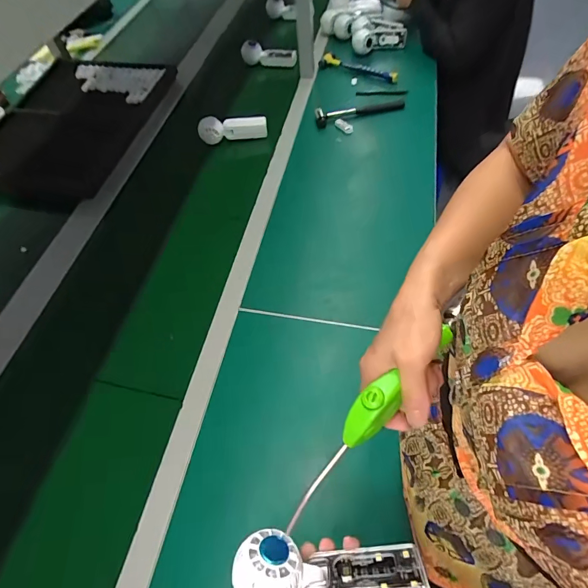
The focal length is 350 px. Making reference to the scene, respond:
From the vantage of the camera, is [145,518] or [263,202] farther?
[263,202]

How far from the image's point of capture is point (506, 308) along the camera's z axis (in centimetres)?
20.3

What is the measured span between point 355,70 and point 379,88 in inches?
4.23

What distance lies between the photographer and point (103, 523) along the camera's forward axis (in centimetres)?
50.9

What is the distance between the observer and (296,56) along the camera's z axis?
110.5 centimetres

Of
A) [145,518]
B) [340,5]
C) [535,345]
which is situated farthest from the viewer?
[340,5]

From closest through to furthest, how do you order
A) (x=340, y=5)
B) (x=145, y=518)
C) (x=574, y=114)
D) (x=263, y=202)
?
(x=574, y=114), (x=145, y=518), (x=263, y=202), (x=340, y=5)

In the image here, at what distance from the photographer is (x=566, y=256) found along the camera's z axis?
16.7 centimetres

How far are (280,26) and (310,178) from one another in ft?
3.274

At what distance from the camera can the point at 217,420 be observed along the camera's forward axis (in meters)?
0.580

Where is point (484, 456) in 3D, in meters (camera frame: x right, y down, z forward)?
(0.107, 0.092, 0.199)

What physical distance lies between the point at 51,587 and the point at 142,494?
0.454 ft

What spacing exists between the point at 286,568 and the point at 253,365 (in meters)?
0.316

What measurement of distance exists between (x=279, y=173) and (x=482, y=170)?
21.47 inches

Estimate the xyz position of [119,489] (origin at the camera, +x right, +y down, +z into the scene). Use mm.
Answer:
(-266, 296, 534)

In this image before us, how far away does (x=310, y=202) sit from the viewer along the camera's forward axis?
32.06 inches

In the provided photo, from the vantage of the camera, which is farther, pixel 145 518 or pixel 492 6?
pixel 492 6

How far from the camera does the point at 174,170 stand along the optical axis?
2.883ft

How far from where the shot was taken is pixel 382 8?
1183 mm

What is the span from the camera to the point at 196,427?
57.2cm

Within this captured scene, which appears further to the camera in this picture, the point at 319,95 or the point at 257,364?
the point at 319,95

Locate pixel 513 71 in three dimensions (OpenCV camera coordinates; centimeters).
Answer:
(73.9, -74.6, 118.2)

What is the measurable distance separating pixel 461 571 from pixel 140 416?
1.585ft
